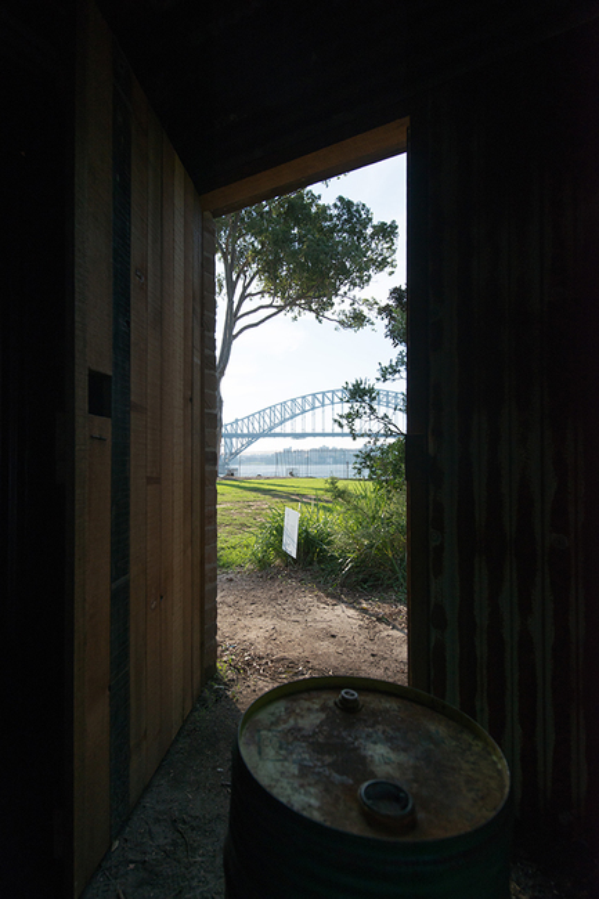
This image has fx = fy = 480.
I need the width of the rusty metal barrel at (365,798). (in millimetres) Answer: Approximately 526 mm.
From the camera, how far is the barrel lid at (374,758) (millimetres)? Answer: I'd say 970 mm.
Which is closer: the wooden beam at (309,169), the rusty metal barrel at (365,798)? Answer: The rusty metal barrel, by the look of it.
